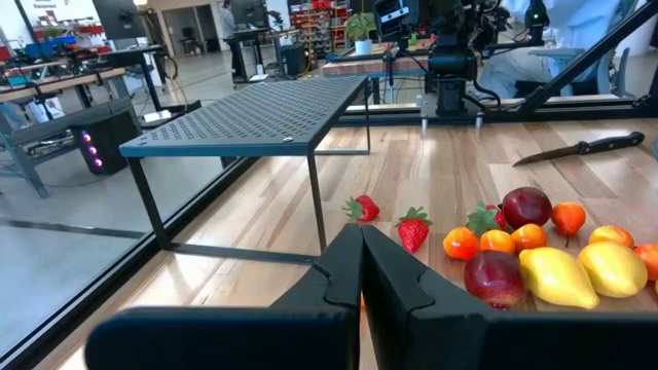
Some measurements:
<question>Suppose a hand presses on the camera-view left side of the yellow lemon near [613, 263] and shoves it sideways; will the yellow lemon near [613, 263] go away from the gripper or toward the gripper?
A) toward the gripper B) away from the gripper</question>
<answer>B</answer>
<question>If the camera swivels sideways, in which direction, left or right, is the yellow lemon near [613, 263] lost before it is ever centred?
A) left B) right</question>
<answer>A</answer>
